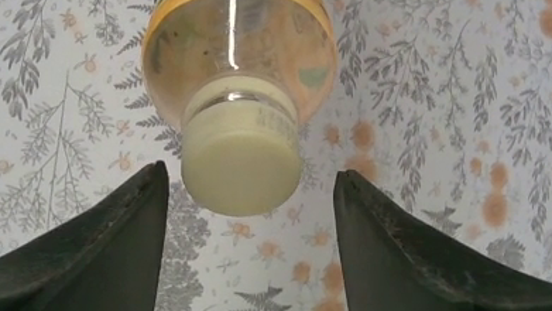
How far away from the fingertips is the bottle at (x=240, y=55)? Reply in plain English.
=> The Euclidean distance from the gripper fingertips to the bottle at (x=240, y=55) is 3.3 centimetres.
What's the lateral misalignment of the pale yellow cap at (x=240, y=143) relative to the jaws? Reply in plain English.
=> The arm's lateral step to align the jaws with the pale yellow cap at (x=240, y=143) is 0.2 centimetres left.
